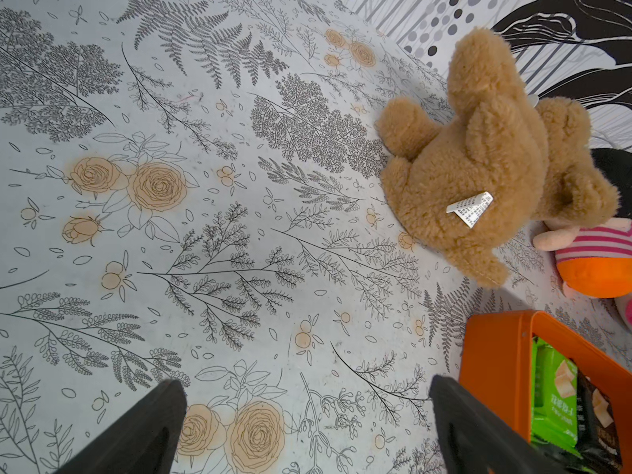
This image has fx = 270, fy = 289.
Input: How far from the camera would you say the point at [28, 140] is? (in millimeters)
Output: 173 millimeters
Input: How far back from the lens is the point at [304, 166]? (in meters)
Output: 0.26 meters
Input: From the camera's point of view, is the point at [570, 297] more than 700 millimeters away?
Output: no
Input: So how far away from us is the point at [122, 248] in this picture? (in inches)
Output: 7 inches
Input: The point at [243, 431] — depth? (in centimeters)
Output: 17 centimeters
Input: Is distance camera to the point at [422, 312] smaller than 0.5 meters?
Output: yes
